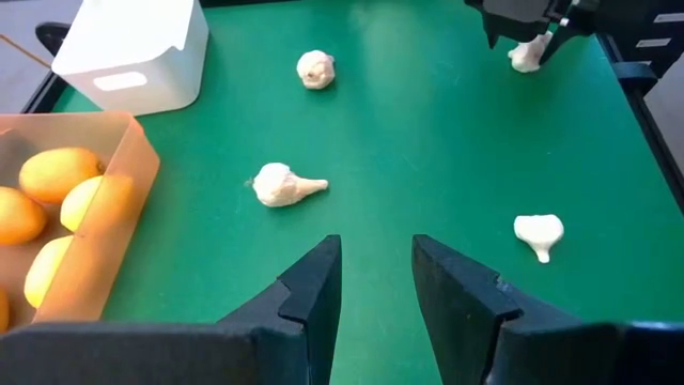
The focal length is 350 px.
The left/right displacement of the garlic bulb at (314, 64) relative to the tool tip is 1.8 in to the left.
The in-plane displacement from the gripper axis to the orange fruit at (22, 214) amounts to 13.0 in to the left and 3.1 in down.
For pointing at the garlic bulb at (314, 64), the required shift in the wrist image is up.
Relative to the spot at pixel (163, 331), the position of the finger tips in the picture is higher.
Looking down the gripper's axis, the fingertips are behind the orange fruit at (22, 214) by 8.5 in.
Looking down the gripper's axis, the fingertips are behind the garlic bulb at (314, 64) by 13.3 in.
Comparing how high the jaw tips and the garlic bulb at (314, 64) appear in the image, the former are lower.
